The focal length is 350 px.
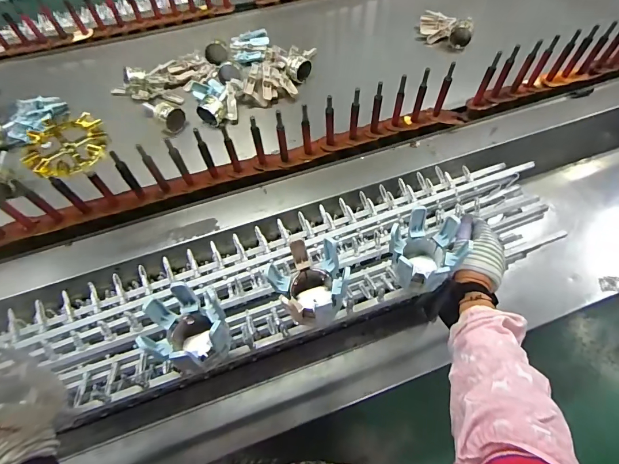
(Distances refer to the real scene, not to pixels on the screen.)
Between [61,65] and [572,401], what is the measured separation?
2.254 meters

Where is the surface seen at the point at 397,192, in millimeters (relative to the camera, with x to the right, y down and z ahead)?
(199, -89, 783)

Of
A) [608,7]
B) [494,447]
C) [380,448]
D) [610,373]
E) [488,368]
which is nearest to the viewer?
[494,447]

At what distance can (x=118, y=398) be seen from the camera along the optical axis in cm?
52.5

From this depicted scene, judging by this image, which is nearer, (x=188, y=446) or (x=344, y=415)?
(x=188, y=446)

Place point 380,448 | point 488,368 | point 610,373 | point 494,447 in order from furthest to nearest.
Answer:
point 610,373
point 380,448
point 488,368
point 494,447

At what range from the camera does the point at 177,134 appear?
33.53 inches

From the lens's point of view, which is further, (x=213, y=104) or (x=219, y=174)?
(x=213, y=104)

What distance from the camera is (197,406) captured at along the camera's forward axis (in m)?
0.739

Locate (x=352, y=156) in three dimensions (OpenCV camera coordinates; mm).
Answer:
(98, -170, 788)

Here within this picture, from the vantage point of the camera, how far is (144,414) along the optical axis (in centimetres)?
71.6

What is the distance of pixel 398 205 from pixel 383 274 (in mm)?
155

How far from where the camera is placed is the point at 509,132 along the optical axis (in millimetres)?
822

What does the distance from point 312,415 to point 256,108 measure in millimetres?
738

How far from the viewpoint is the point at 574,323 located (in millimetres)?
1444

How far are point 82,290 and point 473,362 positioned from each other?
0.730 metres

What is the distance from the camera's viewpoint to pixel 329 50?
1.171 metres

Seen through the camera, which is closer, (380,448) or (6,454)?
(6,454)

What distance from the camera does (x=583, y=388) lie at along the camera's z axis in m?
1.467

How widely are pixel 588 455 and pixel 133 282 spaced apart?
217.1 centimetres

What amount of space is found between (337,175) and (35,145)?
1.758 ft

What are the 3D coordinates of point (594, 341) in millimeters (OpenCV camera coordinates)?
(1201, 461, 1449)

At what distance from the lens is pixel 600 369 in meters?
1.440
